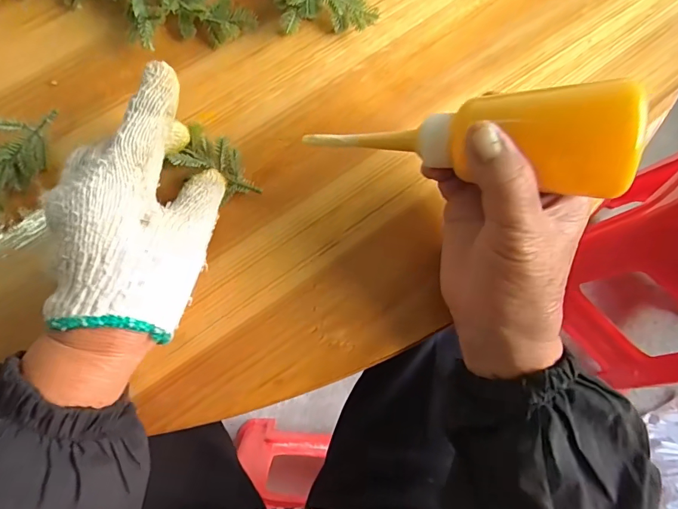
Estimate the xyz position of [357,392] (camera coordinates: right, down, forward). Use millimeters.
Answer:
(21, 162, 503)

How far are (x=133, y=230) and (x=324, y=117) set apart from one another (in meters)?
0.168

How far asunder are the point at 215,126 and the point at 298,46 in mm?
96

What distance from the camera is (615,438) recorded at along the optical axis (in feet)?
0.819

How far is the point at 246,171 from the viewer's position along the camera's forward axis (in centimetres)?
31.5

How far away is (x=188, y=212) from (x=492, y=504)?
256 mm

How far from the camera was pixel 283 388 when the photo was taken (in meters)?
0.280

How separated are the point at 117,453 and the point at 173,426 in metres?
0.040

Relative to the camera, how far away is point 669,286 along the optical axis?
68.5cm

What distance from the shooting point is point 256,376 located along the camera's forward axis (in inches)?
11.15

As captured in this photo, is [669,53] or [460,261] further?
[669,53]

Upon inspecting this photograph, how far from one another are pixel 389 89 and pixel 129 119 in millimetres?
190

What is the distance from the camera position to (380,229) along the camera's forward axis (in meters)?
0.309

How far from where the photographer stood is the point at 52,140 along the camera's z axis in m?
0.317

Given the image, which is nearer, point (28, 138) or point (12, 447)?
point (12, 447)

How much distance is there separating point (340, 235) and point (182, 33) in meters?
0.209

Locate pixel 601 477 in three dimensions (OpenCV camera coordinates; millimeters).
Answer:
(151, 128, 247)

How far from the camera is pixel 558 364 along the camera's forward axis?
9.49 inches

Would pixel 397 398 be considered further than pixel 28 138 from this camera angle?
Yes

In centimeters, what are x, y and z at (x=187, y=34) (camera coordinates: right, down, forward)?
(-12.2, -17.6, 34.1)

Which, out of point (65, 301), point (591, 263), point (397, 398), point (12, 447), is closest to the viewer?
point (12, 447)

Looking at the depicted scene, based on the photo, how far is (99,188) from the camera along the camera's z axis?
0.230 metres

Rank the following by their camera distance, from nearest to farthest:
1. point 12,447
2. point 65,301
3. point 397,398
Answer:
1. point 12,447
2. point 65,301
3. point 397,398
